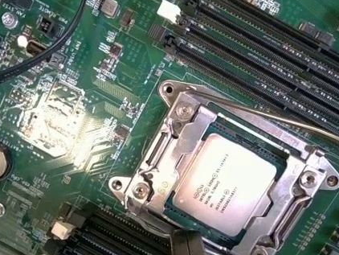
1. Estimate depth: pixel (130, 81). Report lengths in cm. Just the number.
16.1
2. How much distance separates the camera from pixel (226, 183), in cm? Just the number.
15.3
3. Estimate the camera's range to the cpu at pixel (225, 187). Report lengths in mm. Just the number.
153
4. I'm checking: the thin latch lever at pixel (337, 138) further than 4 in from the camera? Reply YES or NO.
YES
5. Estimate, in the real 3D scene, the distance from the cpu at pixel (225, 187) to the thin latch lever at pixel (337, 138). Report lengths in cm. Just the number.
5.8
